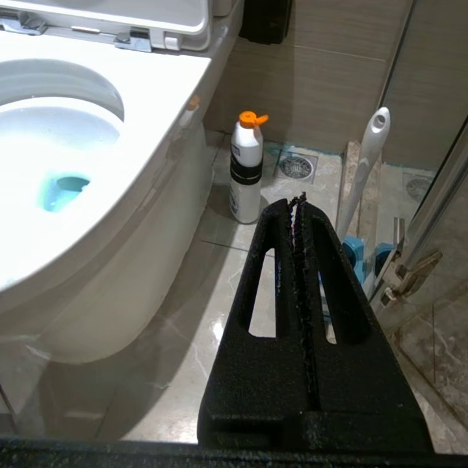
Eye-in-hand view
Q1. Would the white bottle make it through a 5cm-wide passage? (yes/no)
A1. No

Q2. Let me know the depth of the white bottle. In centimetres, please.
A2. 77cm

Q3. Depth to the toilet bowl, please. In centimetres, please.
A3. 66cm

